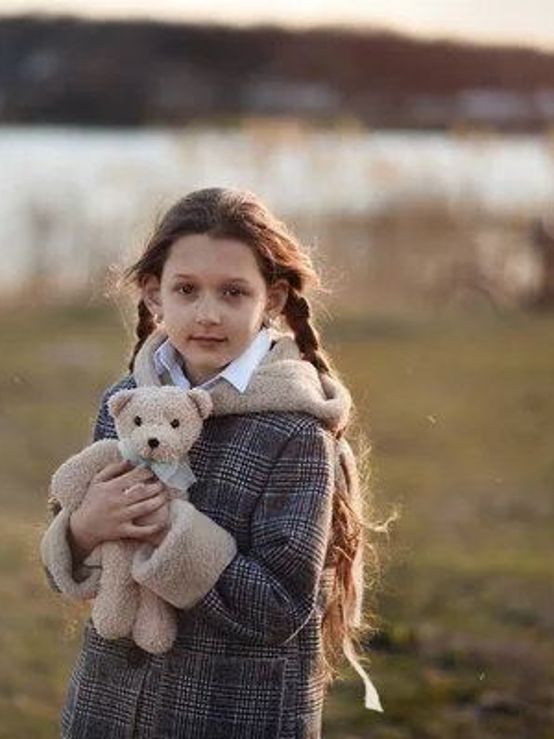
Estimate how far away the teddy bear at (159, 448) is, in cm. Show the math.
Endpoints: (149, 387), (108, 640)
Actual size ≈ 36.6 cm
Size in the image = √((149 − 108)² + (640 − 387)²) = 256 px
Focal length ≈ 1570 px
Depth = focal length × actual size / size in the image = 1570 × 36.6 / 256 = 224.5 cm
